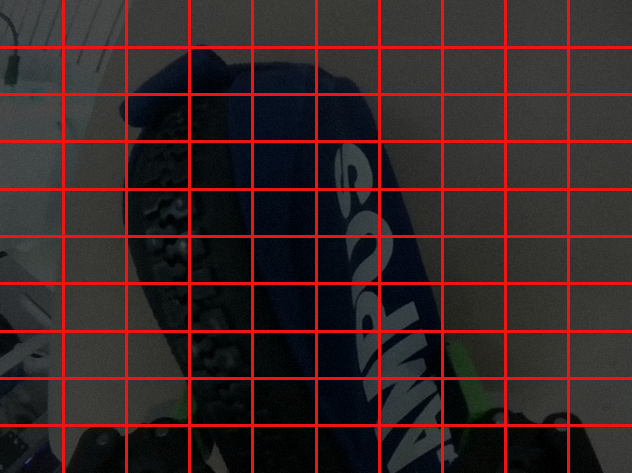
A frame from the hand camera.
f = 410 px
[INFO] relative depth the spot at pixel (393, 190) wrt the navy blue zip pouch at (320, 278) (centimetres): 3.7
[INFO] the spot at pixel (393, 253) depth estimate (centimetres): 13.0
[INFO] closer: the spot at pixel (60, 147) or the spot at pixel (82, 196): spot at pixel (82, 196)
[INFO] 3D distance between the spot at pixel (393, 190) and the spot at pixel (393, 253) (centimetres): 2.1
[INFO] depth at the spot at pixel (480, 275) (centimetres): 15.1
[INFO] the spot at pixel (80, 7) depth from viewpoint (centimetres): 29.6
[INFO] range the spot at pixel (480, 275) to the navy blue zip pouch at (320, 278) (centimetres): 8.7
